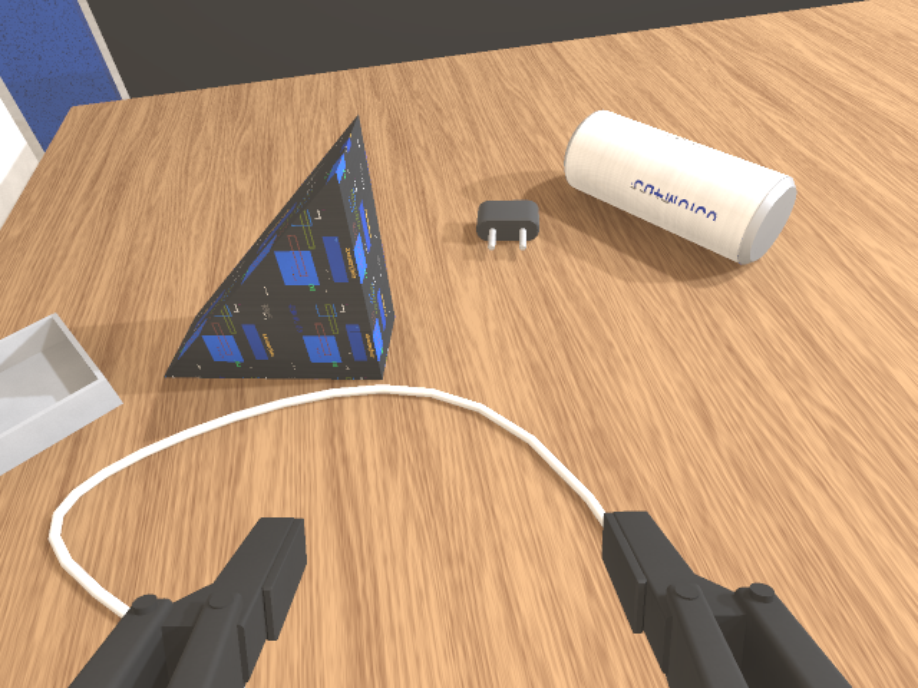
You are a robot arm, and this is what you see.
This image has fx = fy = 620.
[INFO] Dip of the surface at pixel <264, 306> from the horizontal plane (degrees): 90
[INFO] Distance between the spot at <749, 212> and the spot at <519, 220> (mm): 129
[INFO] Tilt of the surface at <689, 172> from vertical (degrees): 53
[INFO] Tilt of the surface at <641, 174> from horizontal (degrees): 60
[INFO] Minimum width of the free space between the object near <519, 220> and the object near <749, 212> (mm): 33
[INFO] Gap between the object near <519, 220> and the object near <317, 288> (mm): 74
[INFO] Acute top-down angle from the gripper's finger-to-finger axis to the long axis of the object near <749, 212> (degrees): 48
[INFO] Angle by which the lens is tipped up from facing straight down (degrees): 44
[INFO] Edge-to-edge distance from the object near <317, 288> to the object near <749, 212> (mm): 155
